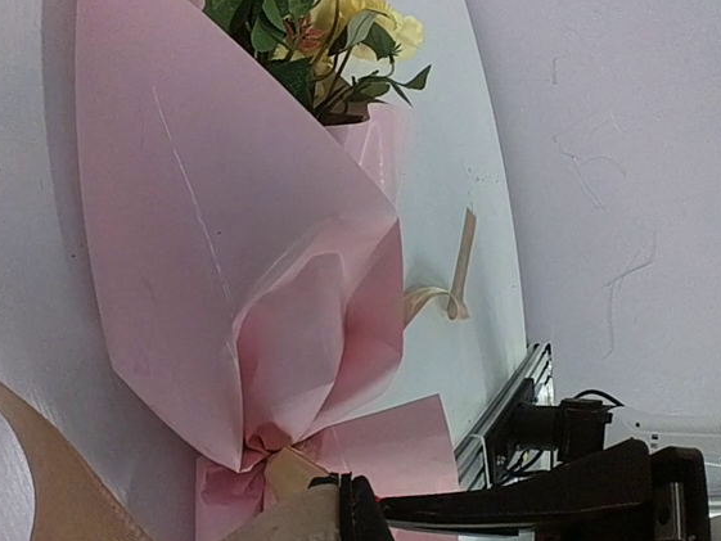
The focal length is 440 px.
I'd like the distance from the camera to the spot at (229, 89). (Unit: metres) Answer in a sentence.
Along the camera's viewing axis, the spot at (229, 89) is 0.133 m out.
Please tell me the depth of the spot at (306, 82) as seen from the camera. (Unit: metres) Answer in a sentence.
The distance between the lens and the spot at (306, 82) is 0.194 m.
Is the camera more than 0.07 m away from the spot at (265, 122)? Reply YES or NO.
YES
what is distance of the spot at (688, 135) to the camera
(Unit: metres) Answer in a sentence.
From the lens, the spot at (688, 135) is about 0.504 m away.
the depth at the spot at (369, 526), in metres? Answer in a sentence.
Judging by eye, the spot at (369, 526) is 0.070 m from the camera.
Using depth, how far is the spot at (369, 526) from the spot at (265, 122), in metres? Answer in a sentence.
The distance from the spot at (369, 526) to the spot at (265, 122) is 0.123 m.
